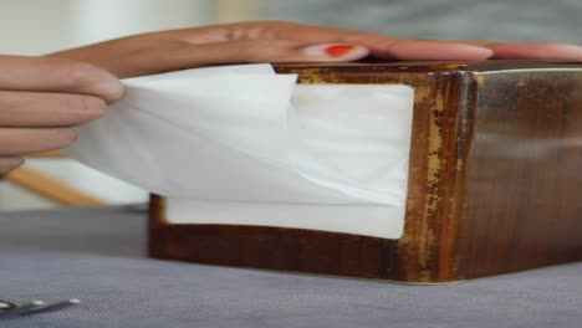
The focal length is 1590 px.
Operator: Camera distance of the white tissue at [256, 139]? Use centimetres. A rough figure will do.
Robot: Depth: 65 cm.
